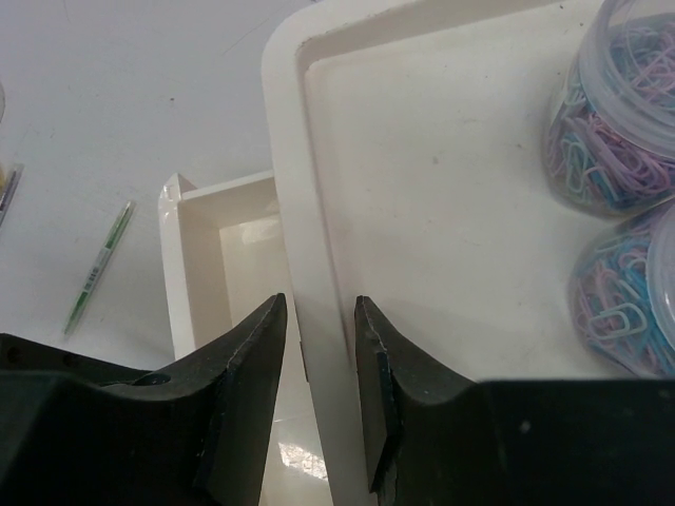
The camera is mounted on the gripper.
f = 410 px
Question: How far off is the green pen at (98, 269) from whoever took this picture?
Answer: around 16.5 in

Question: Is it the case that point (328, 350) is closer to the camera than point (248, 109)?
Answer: yes

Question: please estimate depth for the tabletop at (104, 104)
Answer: around 17.8 in

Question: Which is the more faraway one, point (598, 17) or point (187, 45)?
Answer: point (187, 45)

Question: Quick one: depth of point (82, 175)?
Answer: around 17.3 in

